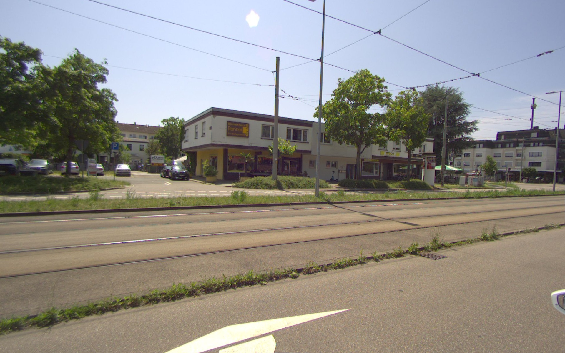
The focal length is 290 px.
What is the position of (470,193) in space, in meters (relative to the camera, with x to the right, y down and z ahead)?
(12.95, 0.98, 20.22)

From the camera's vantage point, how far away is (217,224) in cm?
740

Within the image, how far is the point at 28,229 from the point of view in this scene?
592 centimetres

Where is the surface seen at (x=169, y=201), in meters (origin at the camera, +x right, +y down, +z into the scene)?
(-3.96, 0.77, 9.98)

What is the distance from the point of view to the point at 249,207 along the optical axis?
10.3m

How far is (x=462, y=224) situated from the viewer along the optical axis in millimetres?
8574

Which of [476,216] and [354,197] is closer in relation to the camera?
[476,216]

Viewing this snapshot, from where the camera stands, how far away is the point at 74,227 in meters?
6.32

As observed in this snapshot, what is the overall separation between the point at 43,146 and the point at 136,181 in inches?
1629

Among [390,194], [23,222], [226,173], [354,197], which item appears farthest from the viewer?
[226,173]

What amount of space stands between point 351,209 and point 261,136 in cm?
2124

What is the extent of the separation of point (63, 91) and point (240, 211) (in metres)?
14.6

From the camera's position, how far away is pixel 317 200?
13.1 meters

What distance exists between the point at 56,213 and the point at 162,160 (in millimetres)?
42292

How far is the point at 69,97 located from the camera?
1877 cm

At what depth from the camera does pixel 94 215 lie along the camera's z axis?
7859 millimetres

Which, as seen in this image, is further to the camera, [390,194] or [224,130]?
[224,130]

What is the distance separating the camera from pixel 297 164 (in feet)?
119

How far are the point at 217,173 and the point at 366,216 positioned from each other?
2506 centimetres

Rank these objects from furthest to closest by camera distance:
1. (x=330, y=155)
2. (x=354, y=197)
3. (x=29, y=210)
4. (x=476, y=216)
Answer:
(x=330, y=155)
(x=354, y=197)
(x=476, y=216)
(x=29, y=210)

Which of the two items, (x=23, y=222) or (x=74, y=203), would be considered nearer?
(x=23, y=222)

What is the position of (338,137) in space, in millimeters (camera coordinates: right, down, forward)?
(6296, -4608, 33779)

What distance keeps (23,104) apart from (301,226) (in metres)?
18.1
